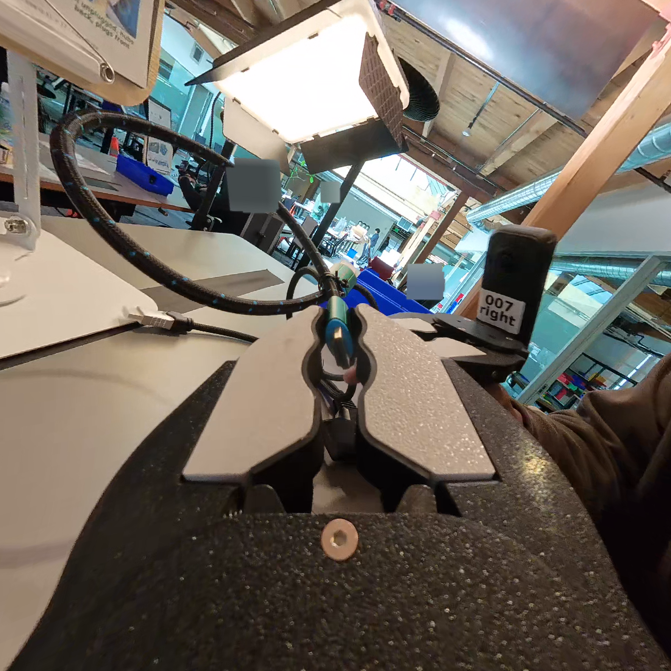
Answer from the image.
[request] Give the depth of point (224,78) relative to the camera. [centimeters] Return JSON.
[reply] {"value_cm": 46.6}
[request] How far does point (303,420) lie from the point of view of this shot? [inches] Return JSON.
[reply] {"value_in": 3.0}
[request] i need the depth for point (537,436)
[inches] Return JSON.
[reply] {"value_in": 12.9}
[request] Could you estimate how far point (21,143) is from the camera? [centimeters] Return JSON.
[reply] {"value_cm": 24.1}
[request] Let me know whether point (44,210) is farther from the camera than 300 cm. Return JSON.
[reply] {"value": false}
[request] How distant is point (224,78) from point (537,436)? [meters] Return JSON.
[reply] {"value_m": 0.650}
